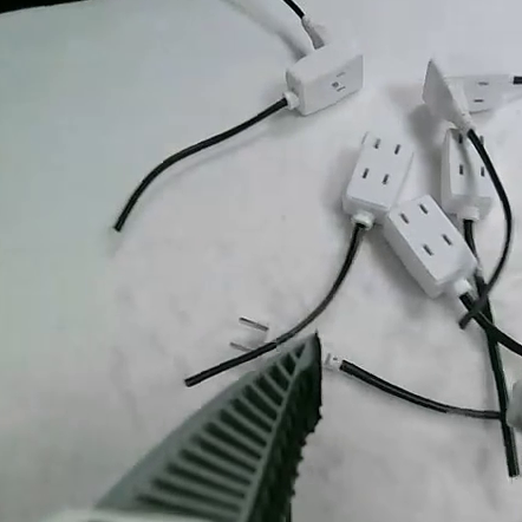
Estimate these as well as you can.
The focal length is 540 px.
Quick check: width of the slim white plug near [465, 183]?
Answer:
Probably around 0.024 m.
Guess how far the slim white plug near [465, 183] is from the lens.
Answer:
Its depth is about 0.275 m.
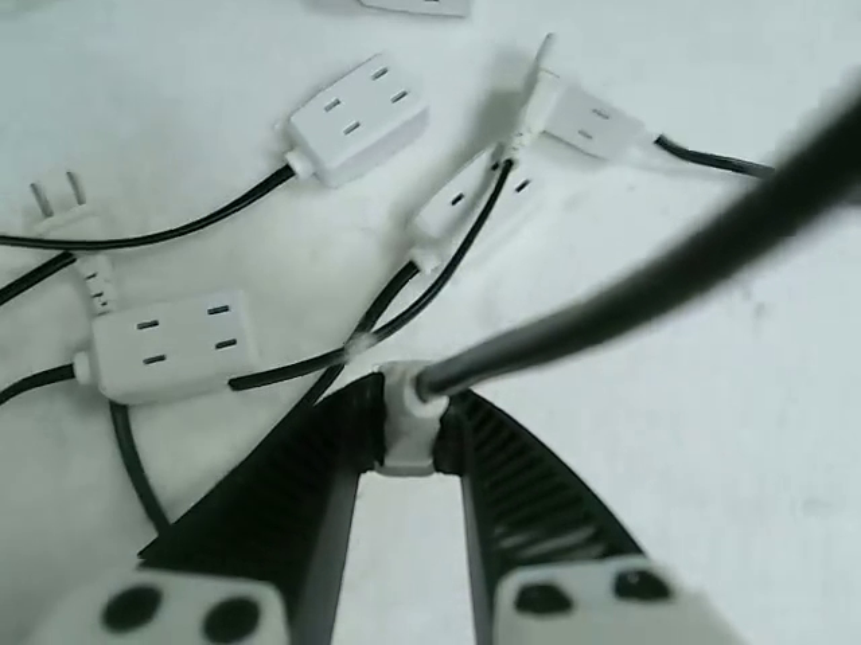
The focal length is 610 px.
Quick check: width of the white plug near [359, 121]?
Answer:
Probably around 0.033 m.
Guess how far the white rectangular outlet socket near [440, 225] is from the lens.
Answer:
Its depth is about 0.220 m.
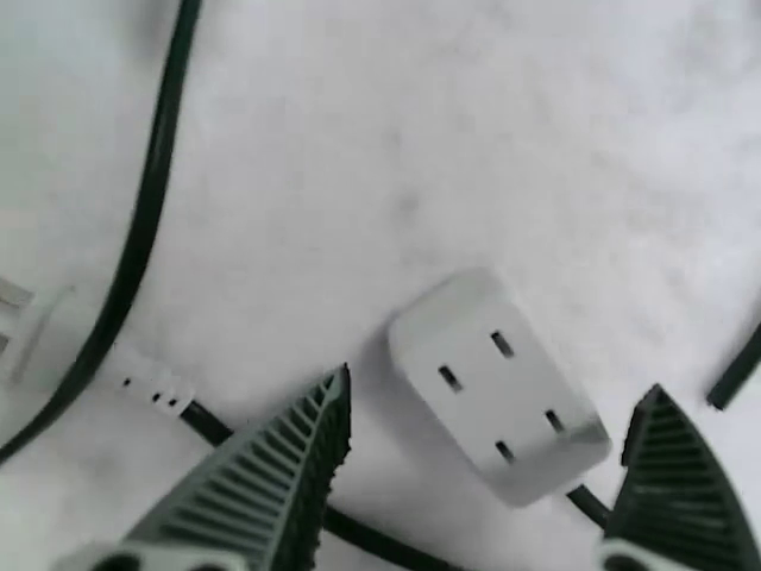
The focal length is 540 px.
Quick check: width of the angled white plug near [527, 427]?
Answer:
Probably around 0.027 m.
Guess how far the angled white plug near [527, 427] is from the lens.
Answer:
Its depth is about 0.120 m.
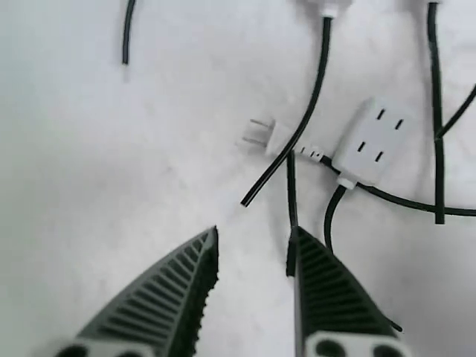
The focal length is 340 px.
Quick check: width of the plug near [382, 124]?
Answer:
Probably around 0.032 m.
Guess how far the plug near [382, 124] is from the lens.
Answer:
Its depth is about 0.202 m.
